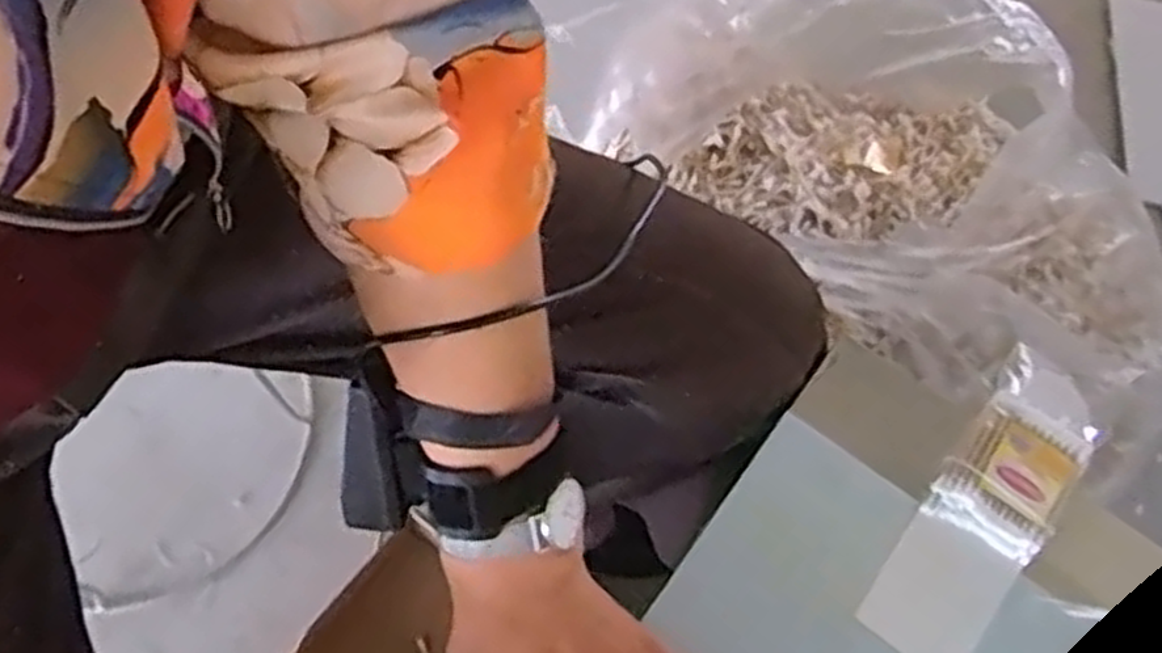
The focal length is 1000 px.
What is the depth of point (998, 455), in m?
0.527
